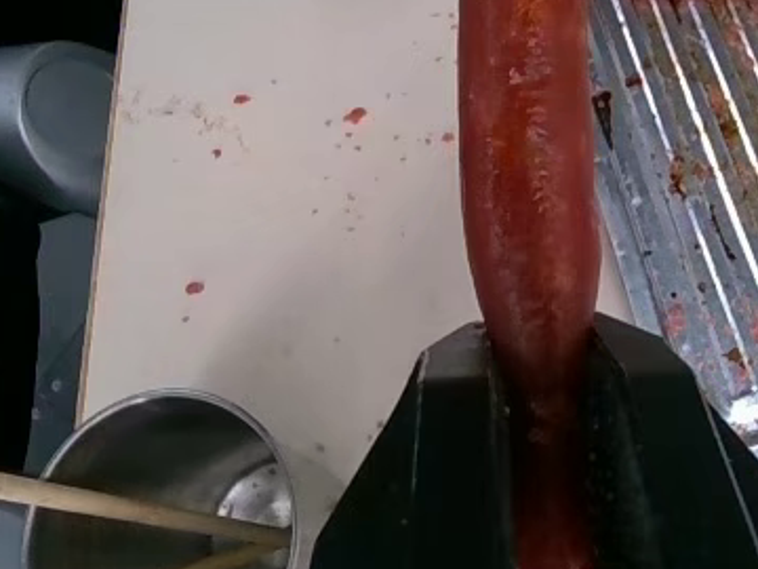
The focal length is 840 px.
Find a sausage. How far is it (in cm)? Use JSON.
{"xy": [527, 150], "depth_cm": 8.7}
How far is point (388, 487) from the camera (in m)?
0.067
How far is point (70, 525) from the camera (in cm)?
20.5
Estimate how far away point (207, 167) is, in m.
0.311
